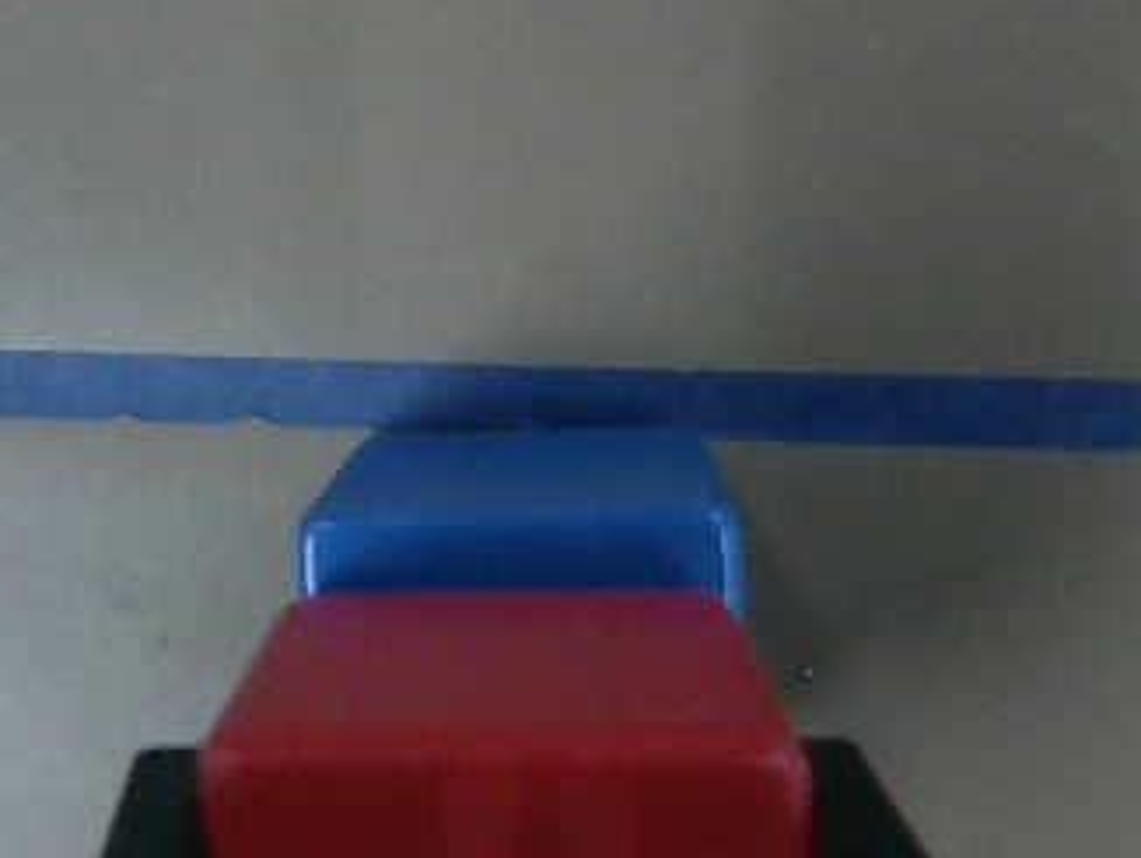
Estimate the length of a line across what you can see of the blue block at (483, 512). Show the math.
Physical size ≈ 4.9 cm
Edge pixels: (314, 505), (740, 525)
Size in the image = sqrt((740 - 314)^2 + (525 - 505)^2) = 426 px
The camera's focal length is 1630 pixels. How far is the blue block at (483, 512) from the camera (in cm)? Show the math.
Depth = focal length * physical size / size in the image = 1630 * 4.9 / 426 = 18.7 cm
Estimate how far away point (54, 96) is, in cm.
23.7
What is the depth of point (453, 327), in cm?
23.1
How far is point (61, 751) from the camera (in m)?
0.24
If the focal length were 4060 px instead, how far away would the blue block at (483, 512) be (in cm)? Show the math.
Depth = focal length * physical size / size in the image = 4060 * 4.9 / 426 = 46.7 cm
